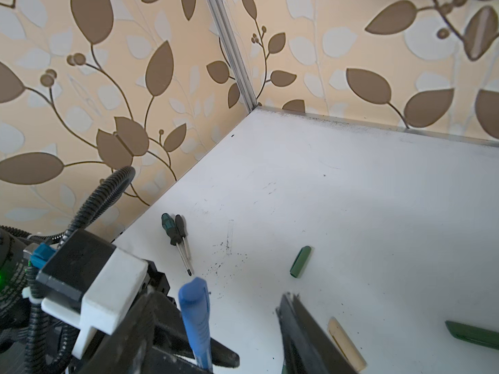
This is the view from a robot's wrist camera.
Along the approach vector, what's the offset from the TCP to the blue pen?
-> 1.2 centimetres
